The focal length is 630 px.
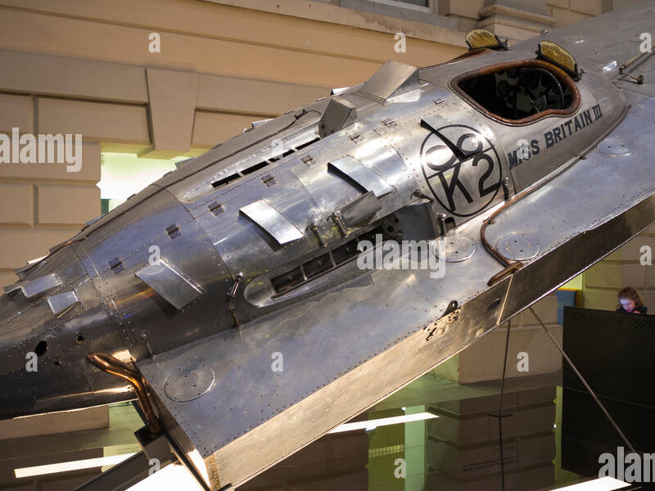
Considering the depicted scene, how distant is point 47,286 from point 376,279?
61.8 inches

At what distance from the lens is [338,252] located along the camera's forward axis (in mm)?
3388

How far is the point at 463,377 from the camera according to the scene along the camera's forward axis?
858cm

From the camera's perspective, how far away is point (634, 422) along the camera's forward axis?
17.0 feet

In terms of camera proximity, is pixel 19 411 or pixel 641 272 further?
pixel 641 272

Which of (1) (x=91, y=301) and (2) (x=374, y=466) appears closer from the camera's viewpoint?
(1) (x=91, y=301)

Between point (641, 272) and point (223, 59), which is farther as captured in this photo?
point (641, 272)

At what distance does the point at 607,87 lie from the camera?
14.6ft

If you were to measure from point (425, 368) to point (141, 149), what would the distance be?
509cm

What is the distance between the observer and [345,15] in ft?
26.4

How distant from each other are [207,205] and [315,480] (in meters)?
2.04

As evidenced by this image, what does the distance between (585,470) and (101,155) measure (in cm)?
606

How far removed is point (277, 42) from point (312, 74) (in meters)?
0.54

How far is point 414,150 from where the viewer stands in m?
3.61

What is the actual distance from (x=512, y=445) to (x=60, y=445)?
13.7ft

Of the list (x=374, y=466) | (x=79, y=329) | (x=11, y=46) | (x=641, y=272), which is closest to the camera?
(x=79, y=329)

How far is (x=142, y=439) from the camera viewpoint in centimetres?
331

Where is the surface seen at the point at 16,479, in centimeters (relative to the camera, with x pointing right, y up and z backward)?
(-210, -160, -448)

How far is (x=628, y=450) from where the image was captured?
4429mm

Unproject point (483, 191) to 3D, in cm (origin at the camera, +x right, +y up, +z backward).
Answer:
(93, 32, -370)

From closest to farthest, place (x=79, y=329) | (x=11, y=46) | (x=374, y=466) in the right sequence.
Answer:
(x=79, y=329), (x=374, y=466), (x=11, y=46)

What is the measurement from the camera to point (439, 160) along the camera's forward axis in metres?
3.61

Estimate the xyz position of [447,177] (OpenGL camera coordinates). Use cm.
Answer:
(69, 38, -361)
